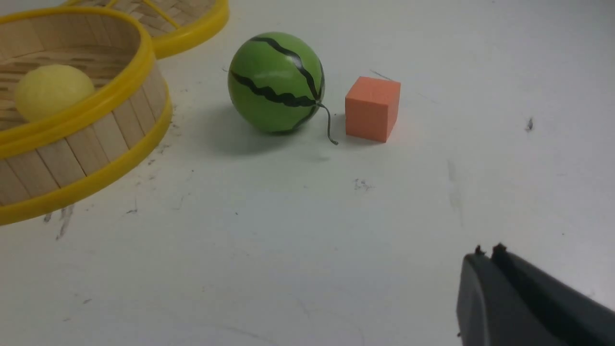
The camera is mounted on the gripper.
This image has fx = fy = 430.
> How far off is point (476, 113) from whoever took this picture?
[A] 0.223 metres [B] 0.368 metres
[B] 0.368 metres
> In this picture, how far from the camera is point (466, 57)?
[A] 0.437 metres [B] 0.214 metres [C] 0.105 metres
[A] 0.437 metres
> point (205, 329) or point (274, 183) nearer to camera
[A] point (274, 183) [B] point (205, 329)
[B] point (205, 329)
